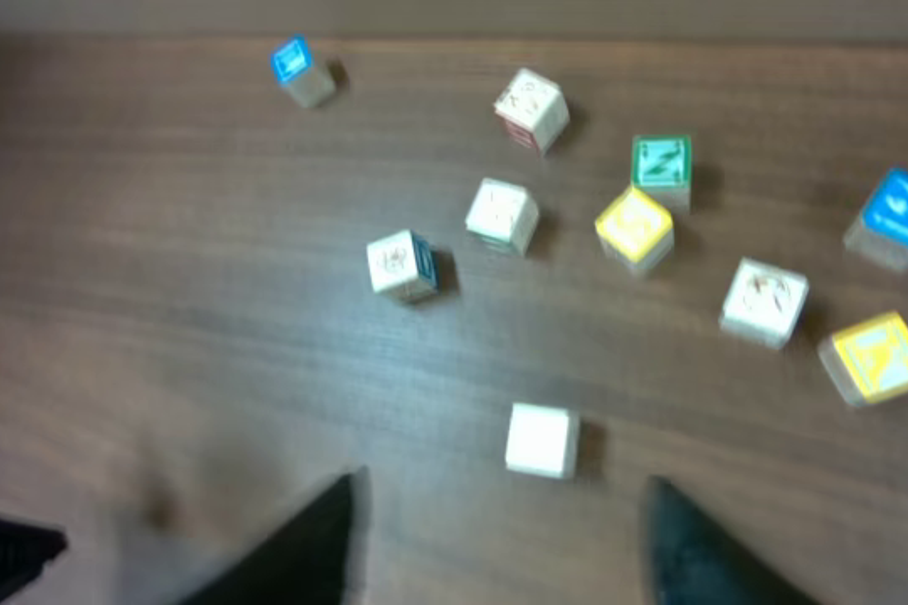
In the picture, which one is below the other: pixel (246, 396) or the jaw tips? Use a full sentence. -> In the picture, the jaw tips are below pixel (246, 396).
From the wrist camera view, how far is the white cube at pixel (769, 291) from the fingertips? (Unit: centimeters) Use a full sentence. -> The gap between the jaw tips and the white cube at pixel (769, 291) is about 20.8 centimeters.
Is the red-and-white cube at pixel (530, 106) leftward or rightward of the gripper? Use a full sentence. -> To bring the tool in line with the red-and-white cube at pixel (530, 106), nudge it right.
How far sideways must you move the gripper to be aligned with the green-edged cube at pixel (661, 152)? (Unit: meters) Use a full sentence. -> Taken left-right from the claw, the green-edged cube at pixel (661, 152) is located 0.083 meters right.
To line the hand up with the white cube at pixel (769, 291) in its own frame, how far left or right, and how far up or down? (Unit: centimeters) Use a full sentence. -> To line the gripper up with the white cube at pixel (769, 291) in its own frame, it should move 12.4 centimeters right and 3.1 centimeters down.
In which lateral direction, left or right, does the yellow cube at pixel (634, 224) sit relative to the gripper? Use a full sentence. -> Relative to the gripper, the yellow cube at pixel (634, 224) is on the right.
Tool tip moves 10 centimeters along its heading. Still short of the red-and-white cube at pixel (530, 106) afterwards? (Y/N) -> Y
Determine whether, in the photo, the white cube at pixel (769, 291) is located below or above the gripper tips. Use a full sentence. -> The white cube at pixel (769, 291) appears above the gripper tips in the photo.
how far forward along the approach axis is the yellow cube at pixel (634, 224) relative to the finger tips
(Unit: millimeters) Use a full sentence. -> Depth-wise, along the approach, the yellow cube at pixel (634, 224) lies in front of the fingers by 204 millimeters.
